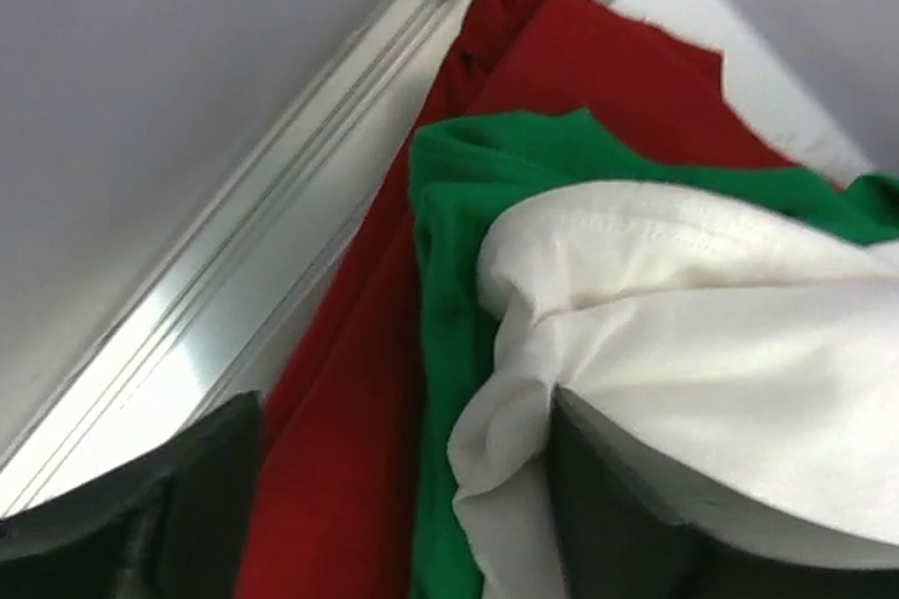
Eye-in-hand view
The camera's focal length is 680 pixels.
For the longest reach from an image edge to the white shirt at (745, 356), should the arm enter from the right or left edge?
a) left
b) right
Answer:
a) left
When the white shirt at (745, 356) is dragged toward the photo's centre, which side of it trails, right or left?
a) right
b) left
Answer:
a) right
